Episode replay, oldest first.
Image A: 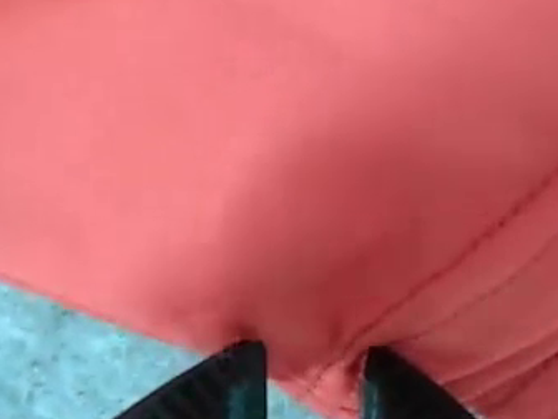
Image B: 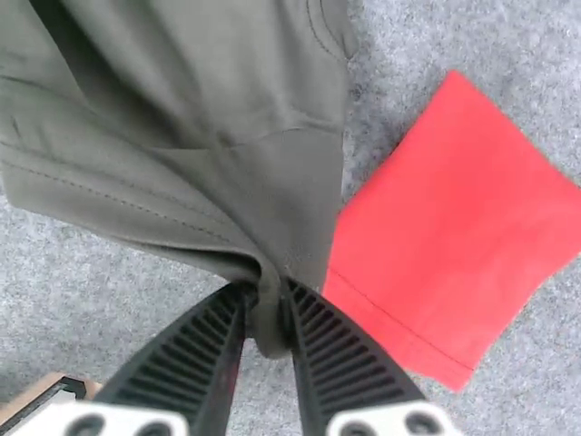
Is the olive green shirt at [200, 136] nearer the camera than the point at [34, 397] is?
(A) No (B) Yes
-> B
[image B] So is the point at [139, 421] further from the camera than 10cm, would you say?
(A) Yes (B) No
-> B
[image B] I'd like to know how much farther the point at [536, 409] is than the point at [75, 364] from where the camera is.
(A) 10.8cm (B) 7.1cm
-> B
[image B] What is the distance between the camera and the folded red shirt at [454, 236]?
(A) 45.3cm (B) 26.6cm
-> B
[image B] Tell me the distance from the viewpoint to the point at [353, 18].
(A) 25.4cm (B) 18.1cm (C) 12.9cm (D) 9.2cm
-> A
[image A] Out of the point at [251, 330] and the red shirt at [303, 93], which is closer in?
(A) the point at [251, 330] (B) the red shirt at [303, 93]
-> B
